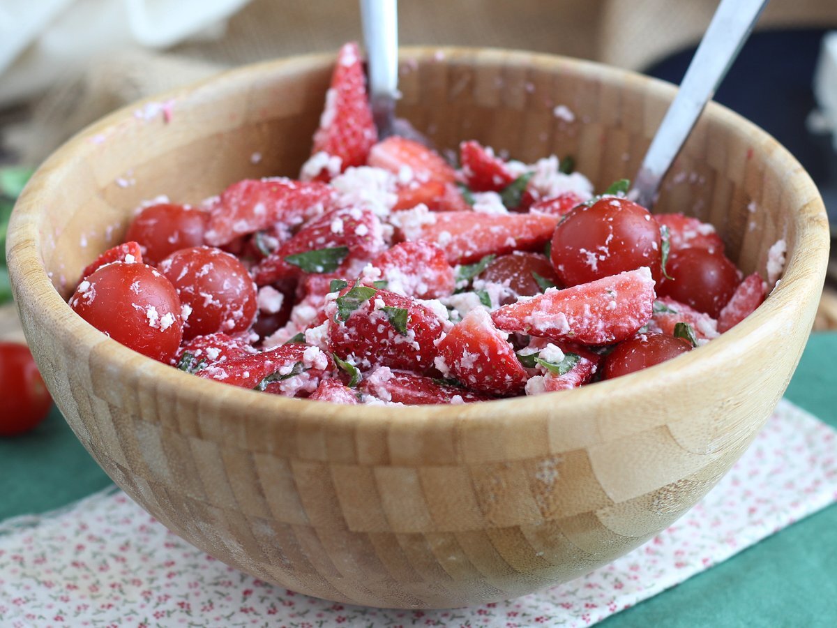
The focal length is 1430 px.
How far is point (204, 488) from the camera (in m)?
0.323
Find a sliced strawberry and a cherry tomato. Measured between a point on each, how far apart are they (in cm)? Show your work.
Sliced strawberry: pixel (585, 310), depth ≈ 36.4 cm
Cherry tomato: pixel (132, 308), depth ≈ 36.2 cm
Offset in the image plane ≈ 11.5 cm
Depth offset = 36.4 - 36.2 = 0.2 cm
Straight-line distance = √(offset in the image plane² + depth offset²) = √(11.5² + 0.2²) = 11.5 cm
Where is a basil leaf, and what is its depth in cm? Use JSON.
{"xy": [319, 259], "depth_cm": 40.9}
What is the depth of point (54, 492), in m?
0.440
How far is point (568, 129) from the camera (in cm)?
47.1
